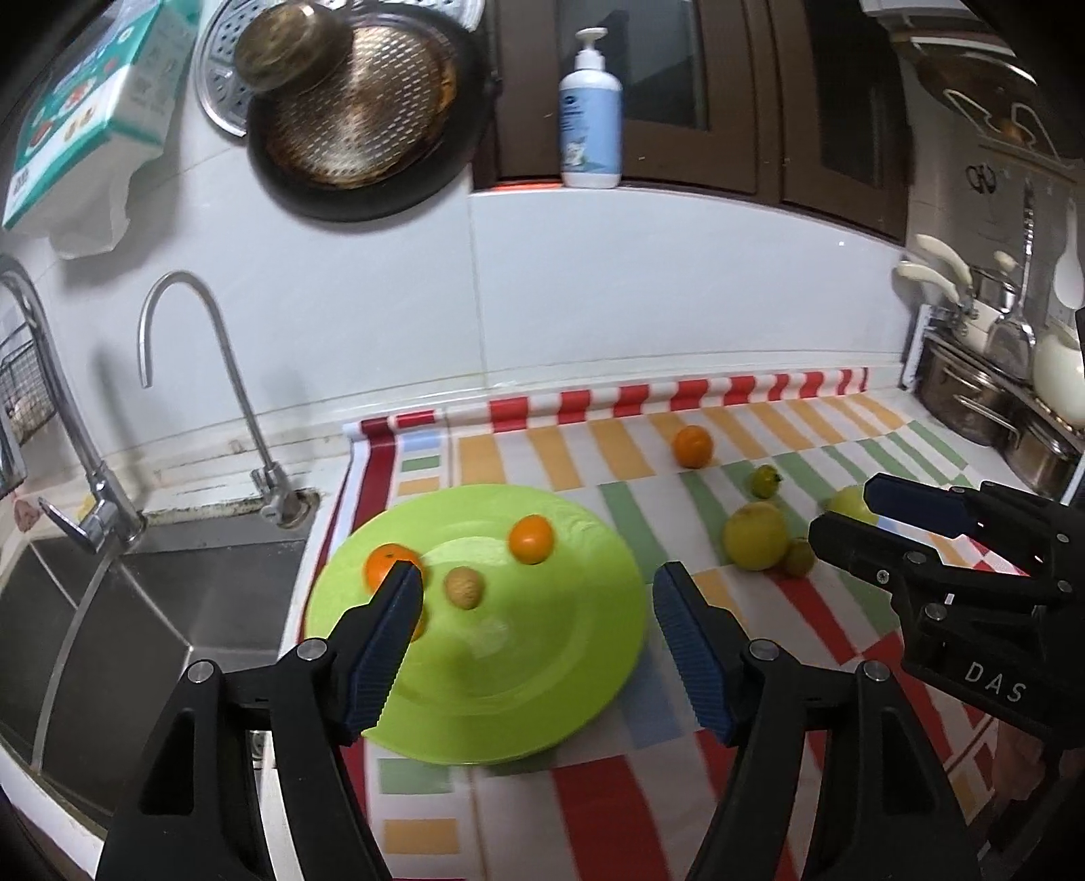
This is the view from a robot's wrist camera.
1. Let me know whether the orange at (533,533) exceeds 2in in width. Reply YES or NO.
NO
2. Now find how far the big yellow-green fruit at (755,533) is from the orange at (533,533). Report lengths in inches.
~6.0in
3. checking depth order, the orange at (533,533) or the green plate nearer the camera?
The green plate
